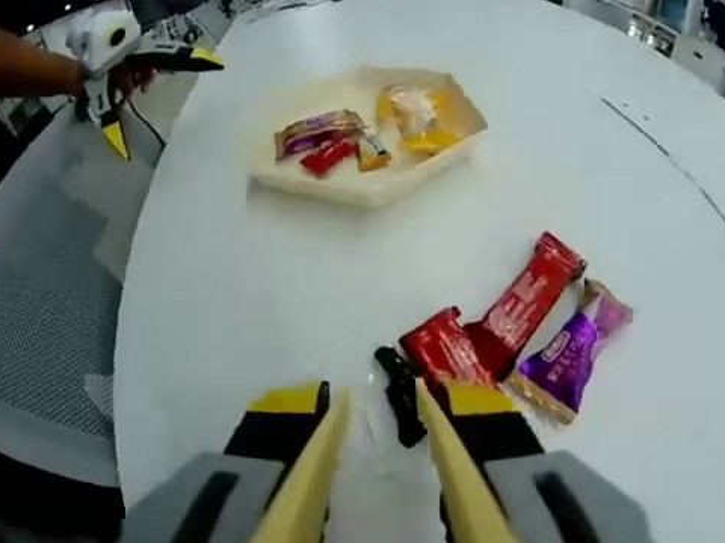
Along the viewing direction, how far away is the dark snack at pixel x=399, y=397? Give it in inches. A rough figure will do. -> Approx. 6in
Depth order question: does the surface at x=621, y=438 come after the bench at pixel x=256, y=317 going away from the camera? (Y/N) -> N
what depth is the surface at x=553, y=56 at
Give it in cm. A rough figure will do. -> Approx. 37cm
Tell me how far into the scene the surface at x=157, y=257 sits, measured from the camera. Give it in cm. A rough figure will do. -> Approx. 24cm
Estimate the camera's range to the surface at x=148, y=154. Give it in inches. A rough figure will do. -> Approx. 14in
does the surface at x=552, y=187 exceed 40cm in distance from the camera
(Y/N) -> N
